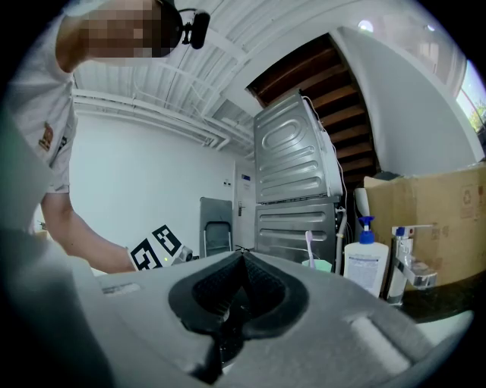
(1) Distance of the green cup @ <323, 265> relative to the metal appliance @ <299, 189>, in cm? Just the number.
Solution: 45.3
